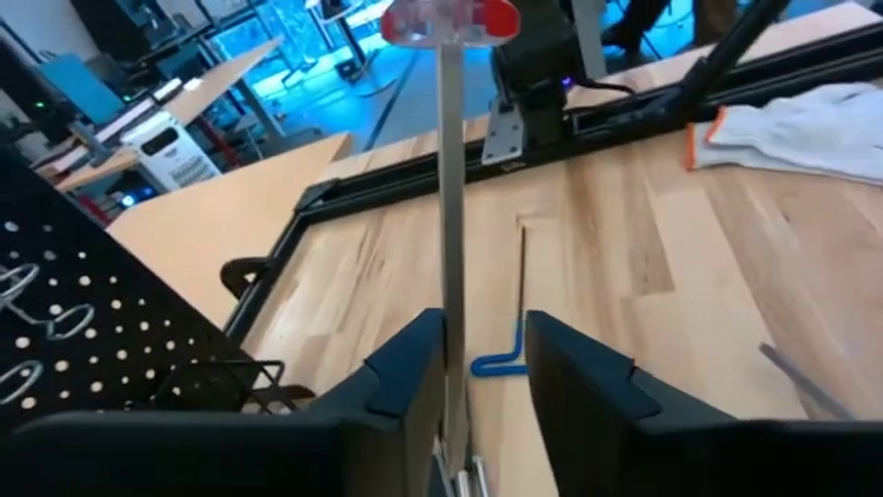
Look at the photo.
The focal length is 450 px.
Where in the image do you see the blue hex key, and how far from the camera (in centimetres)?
column 509, row 362, 35.0 cm
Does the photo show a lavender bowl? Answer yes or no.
no
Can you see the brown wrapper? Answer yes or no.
no
